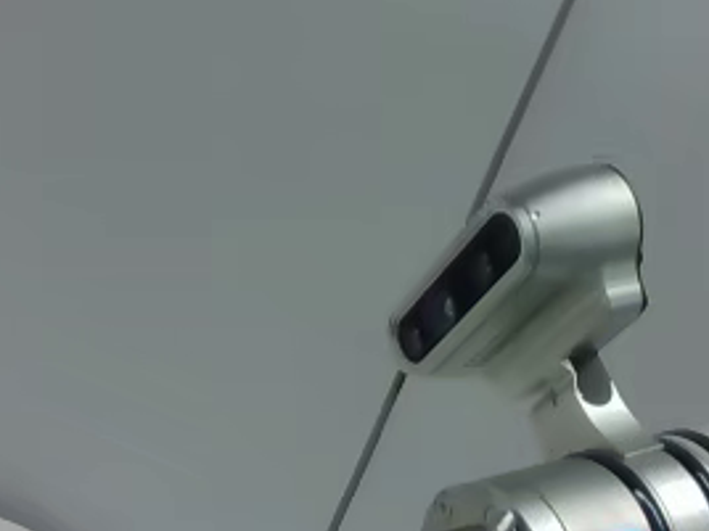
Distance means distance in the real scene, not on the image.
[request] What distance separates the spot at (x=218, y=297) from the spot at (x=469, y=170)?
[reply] ~153 millimeters
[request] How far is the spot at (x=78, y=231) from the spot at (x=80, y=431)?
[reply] ~115 millimeters
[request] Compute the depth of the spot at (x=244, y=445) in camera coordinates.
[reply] ~876 millimeters
